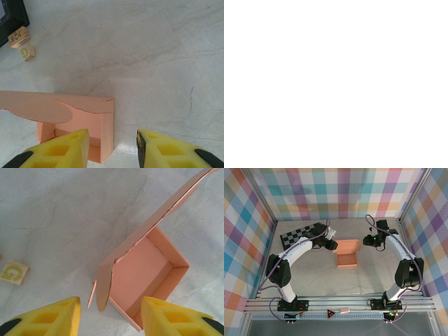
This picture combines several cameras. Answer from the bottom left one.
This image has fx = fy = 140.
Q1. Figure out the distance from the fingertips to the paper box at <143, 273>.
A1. 18.7 cm

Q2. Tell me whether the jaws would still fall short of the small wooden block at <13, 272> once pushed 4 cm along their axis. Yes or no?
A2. yes

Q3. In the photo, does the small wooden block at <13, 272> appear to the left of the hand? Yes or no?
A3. yes

